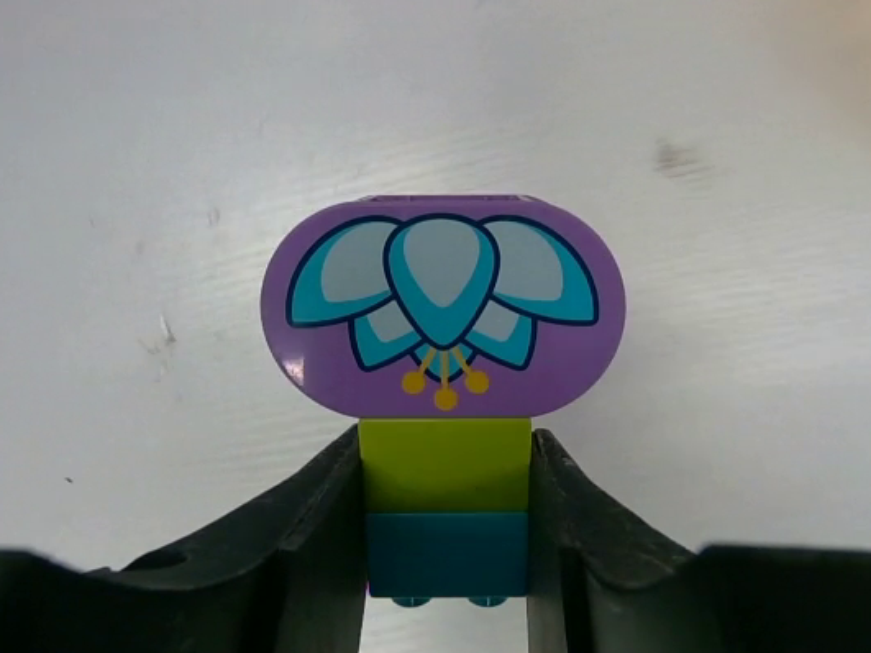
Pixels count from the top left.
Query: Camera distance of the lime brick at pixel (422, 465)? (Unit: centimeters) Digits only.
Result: 12.0
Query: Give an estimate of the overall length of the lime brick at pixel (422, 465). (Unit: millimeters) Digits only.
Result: 31
